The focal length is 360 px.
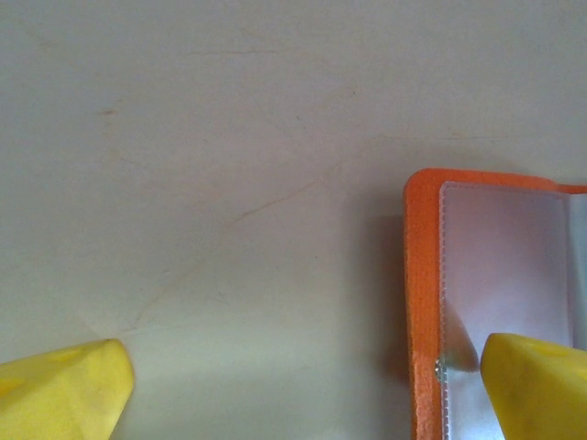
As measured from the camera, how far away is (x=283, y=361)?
0.104 m

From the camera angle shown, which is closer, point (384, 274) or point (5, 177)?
point (5, 177)

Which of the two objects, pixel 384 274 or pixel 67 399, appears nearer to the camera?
pixel 67 399

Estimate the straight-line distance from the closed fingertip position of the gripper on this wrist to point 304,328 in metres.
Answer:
0.013

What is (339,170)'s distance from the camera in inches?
4.38

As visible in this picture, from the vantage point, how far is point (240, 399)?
0.100m

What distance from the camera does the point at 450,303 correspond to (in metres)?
0.099

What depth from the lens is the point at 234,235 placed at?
0.102m

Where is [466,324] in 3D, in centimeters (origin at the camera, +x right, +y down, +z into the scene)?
(4.8, 2.9, 10.0)

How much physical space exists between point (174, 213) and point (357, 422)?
0.082 metres

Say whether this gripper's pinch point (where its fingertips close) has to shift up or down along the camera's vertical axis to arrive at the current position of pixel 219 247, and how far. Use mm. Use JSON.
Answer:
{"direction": "up", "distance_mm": 27}

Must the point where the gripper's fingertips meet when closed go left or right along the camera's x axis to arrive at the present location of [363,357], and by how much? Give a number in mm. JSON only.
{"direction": "right", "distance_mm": 20}

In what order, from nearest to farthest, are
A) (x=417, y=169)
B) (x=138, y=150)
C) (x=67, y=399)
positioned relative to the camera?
(x=67, y=399) → (x=138, y=150) → (x=417, y=169)

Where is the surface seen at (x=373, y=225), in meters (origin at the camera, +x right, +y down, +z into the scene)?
(0.025, 0.002, 0.113)

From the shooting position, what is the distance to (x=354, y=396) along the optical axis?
4.26 inches

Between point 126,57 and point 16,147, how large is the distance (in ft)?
0.120

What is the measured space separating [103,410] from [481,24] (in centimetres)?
16.8

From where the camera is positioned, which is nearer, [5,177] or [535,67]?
[5,177]

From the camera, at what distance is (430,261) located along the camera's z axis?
0.096 meters

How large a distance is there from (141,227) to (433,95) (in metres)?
0.101

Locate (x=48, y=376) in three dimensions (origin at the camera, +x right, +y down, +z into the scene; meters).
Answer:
(-0.048, 0.031, 0.070)

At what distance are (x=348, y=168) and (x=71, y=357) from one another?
87mm

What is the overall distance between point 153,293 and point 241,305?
0.024m

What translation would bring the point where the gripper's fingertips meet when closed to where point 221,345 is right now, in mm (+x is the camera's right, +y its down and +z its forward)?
(-22, 0, 6)

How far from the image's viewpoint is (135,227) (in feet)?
0.316

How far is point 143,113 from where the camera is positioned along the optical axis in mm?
98

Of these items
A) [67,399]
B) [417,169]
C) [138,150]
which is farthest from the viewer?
[417,169]
